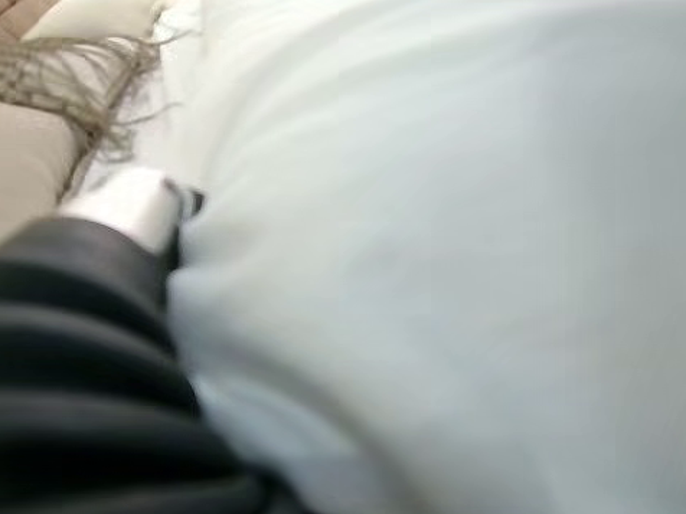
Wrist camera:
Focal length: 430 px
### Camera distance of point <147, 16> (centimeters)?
It's about 125.3 centimeters away.

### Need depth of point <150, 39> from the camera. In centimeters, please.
It's about 115.3 centimeters away.

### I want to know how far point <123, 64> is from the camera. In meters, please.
Estimated at 0.975 meters.

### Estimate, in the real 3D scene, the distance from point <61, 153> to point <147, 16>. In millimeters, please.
Around 720 millimeters.

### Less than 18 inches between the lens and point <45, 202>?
No.

